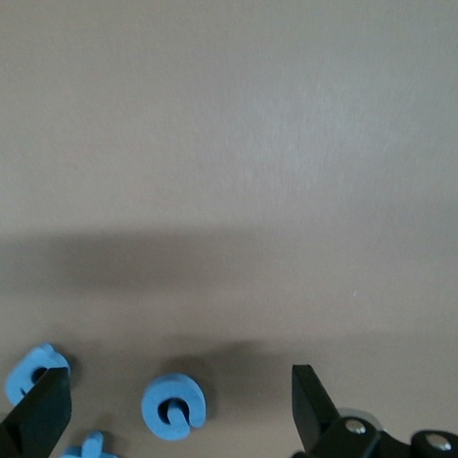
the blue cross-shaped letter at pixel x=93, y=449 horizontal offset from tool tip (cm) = 4.6 left
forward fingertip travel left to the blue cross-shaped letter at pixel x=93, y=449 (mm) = 23
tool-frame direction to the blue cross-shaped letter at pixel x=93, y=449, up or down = down
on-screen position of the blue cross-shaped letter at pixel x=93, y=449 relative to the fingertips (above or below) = below
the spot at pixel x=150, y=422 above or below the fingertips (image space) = below
